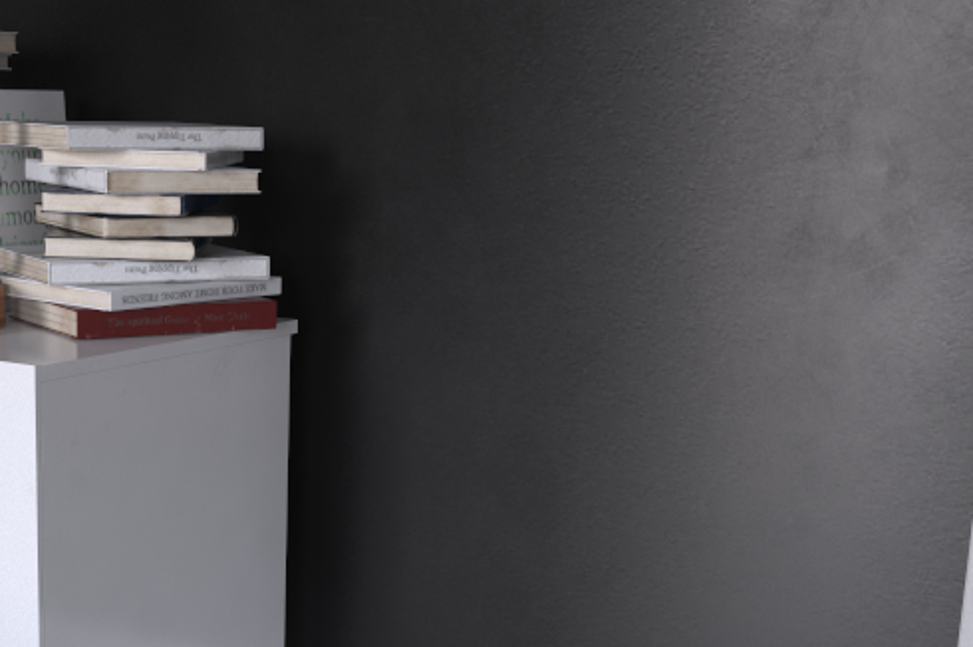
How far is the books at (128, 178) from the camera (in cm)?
241.7
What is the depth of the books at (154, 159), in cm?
242.9
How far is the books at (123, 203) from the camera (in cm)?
242.2
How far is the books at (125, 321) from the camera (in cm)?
242.3
